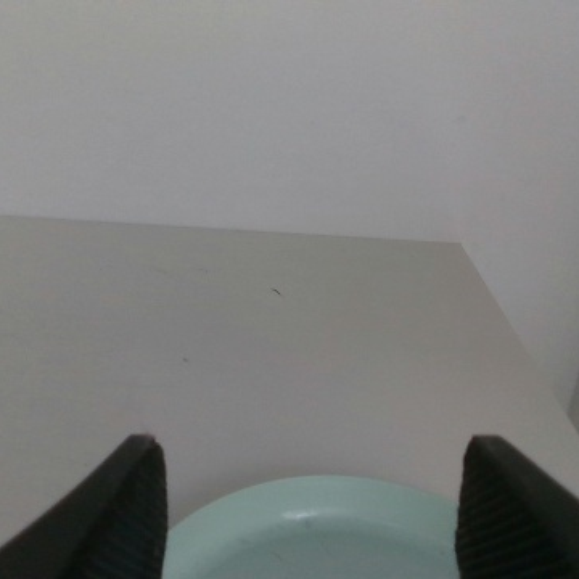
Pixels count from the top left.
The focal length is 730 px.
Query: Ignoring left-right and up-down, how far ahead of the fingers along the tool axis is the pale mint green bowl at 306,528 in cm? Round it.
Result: Around 17cm to go.
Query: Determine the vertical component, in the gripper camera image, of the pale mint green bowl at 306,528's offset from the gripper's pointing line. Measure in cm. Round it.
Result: Looks like 14cm down.
